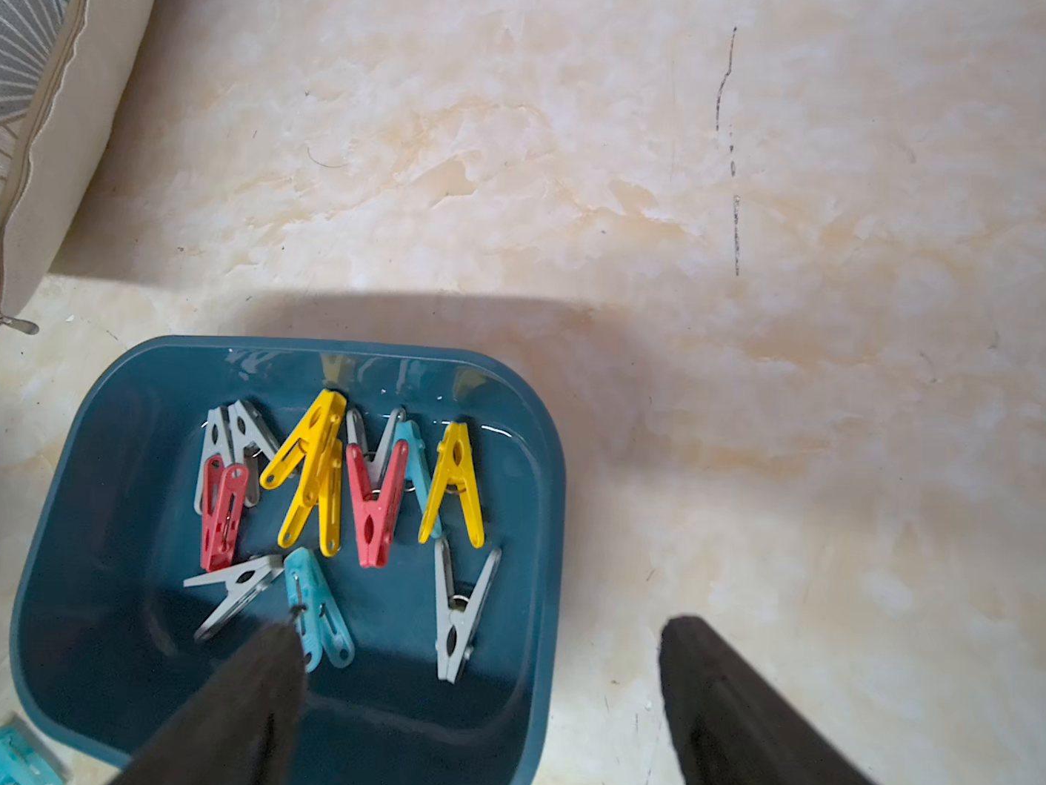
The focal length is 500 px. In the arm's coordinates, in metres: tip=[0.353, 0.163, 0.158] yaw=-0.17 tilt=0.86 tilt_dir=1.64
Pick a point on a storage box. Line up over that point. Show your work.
Storage box: at (122, 631)
Where the gripper would land: (536, 629)
Error right in the picture ~ -0.219 m
Error up in the picture ~ -0.010 m
Picture right, in the arm's axes = (cos(yaw), sin(yaw)) = (cos(-0.17), sin(-0.17)) = (0.986, -0.169)
Picture up, in the arm's axes = (-sin(yaw), cos(yaw)) = (0.169, 0.986)
Move = error right * picture right + error up * picture up = -0.219 * (0.986, -0.169) + (-0.010) * (0.169, 0.986) = (-0.218, 0.027) m
Goal = tip + move = (0.353, 0.163) + (-0.218, 0.027) = (0.135, 0.190) m
Length of the move = sqrt((-0.218)**2 + 0.027**2) = 0.220 m
Already lined up (within 0.02 m)? 0.220 >= 0.02, so no
